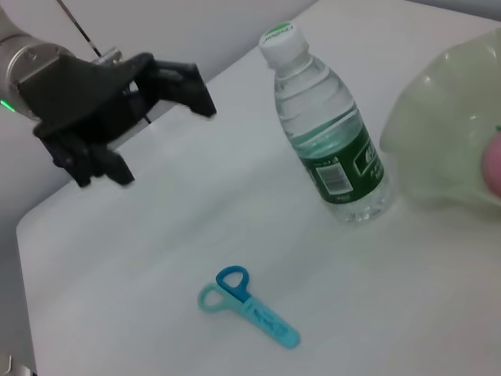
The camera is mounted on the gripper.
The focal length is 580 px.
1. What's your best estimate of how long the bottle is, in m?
0.18
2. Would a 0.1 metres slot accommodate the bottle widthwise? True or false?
True
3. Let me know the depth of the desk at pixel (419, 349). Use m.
0.39
